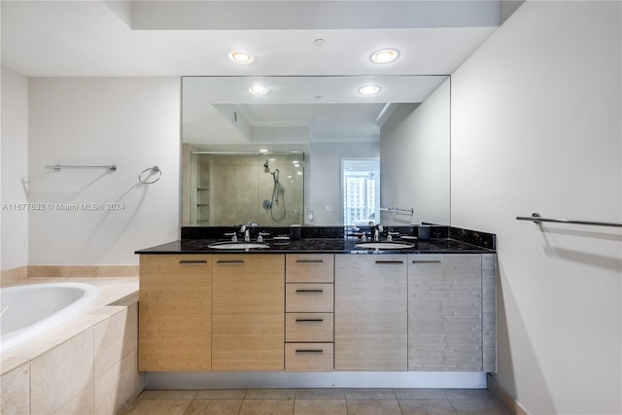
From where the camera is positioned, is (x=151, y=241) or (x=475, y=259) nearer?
(x=475, y=259)

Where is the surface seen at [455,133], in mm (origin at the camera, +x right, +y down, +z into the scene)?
(1103, -564, 2111)

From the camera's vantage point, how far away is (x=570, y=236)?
1.16m

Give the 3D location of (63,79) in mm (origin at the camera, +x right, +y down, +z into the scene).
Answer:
(-1960, -1017, 2189)

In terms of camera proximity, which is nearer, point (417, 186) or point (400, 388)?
point (400, 388)

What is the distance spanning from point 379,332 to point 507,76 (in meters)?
1.62

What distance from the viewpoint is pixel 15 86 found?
209 cm

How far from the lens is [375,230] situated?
7.31ft

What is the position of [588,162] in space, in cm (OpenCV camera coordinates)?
(109, -18, 108)

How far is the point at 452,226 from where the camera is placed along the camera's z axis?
217cm

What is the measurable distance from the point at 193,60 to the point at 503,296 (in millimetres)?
2488

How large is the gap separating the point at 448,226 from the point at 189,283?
193 centimetres

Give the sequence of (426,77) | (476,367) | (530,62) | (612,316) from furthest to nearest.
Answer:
(426,77), (476,367), (530,62), (612,316)

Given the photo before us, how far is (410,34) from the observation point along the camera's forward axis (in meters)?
1.64

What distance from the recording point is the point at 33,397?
3.55 ft

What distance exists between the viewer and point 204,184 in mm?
2293

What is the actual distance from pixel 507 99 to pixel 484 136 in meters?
0.27

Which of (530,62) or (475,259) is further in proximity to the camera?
(475,259)

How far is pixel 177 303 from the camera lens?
166 cm

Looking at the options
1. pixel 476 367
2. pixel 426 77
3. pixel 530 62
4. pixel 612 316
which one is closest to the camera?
pixel 612 316

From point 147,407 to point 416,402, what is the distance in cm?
156

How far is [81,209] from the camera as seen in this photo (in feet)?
7.22

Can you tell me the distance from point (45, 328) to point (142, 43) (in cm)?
167
